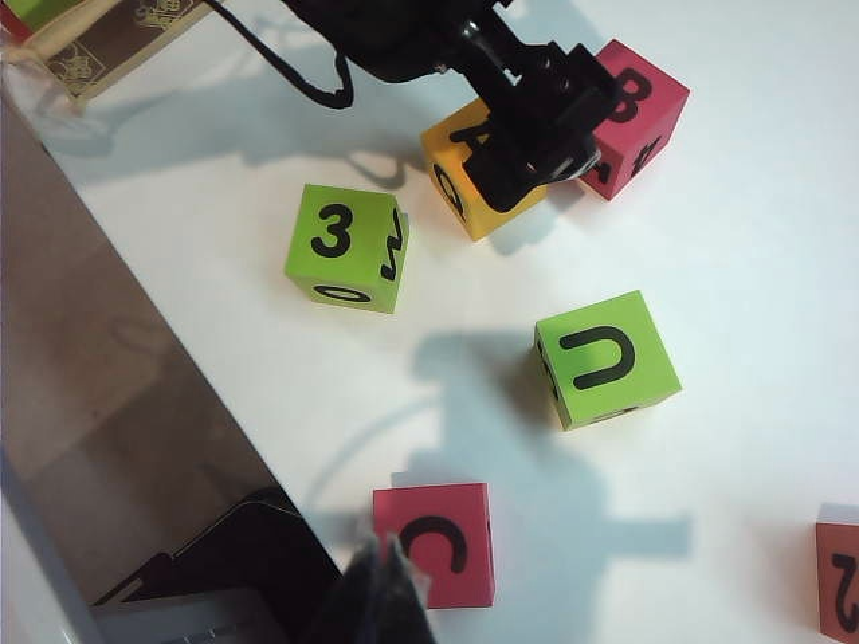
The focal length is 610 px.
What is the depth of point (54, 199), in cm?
131.6
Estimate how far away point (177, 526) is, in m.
1.102
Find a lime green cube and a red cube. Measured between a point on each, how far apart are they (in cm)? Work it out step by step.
Lime green cube: at (607, 362), depth ≈ 28.2 cm
Red cube: at (631, 137), depth ≈ 31.0 cm
Difference in the image plane ≈ 11.4 cm
Depth difference = 31.0 - 28.2 = 2.8 cm
Distance = sqrt(difference in the image plane^2 + depth difference^2) = sqrt(11.4^2 + 2.8^2) = 11.7 cm
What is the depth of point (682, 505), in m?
0.308
